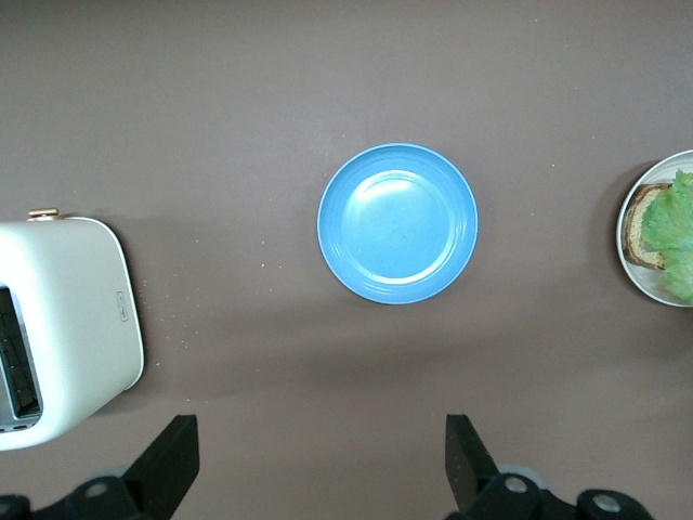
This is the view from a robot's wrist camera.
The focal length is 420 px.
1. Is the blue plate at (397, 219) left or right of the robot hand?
right
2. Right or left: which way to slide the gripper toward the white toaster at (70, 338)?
left
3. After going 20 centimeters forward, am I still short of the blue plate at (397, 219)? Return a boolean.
true
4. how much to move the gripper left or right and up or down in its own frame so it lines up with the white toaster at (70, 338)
26.9 centimeters left / 3.4 centimeters down
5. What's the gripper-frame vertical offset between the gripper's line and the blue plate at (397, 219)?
8.7 centimeters up
